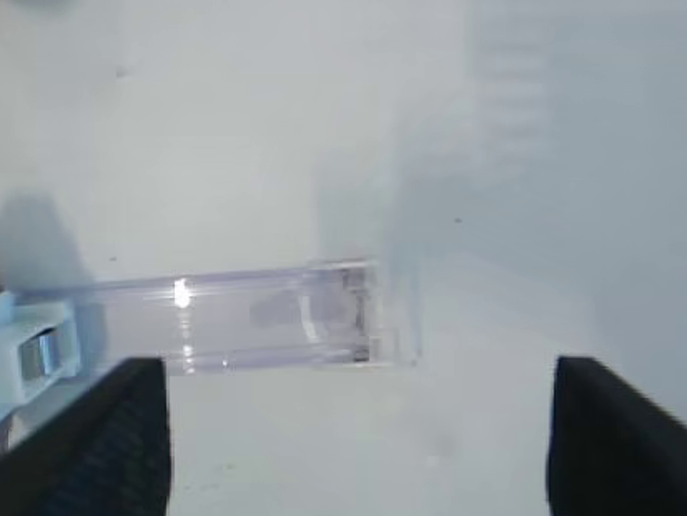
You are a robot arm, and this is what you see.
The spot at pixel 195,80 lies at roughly 27.3 cm from the camera.
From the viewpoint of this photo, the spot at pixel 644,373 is 28.5 cm away.
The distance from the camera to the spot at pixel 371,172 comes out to 27.6 cm.
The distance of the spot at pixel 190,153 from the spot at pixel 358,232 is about 6.3 cm.
